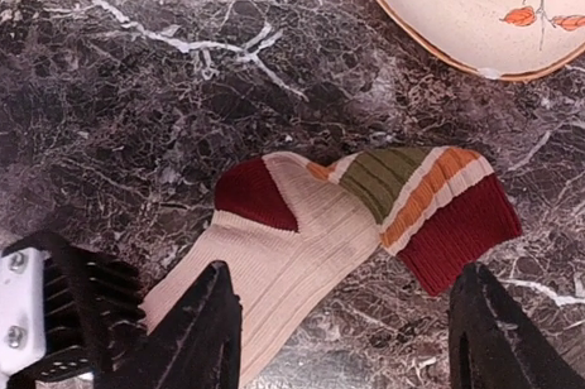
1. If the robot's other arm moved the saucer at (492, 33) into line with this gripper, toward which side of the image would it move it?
Left
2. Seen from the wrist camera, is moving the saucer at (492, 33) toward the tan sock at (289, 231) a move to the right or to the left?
Left
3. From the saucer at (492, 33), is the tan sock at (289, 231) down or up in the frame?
Down
